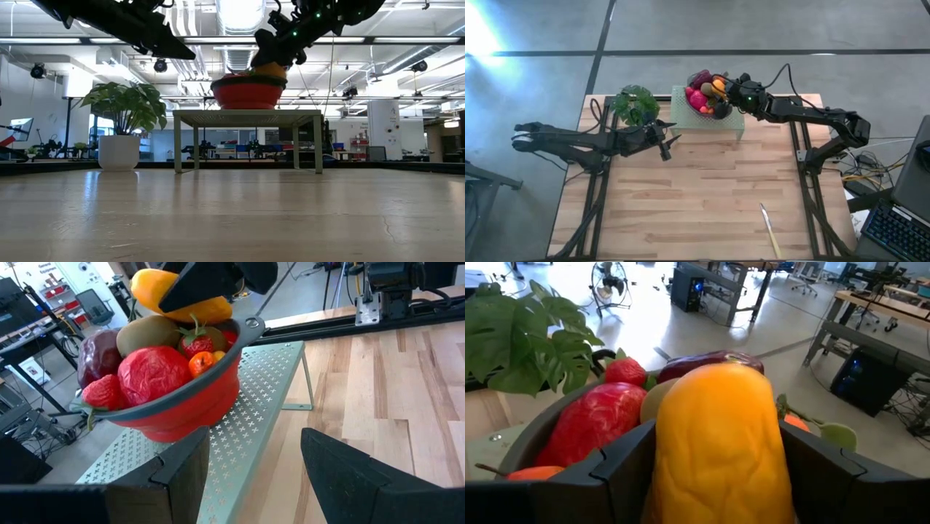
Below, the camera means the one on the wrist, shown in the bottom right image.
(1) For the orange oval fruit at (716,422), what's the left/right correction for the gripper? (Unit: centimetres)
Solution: 0.4cm to the left
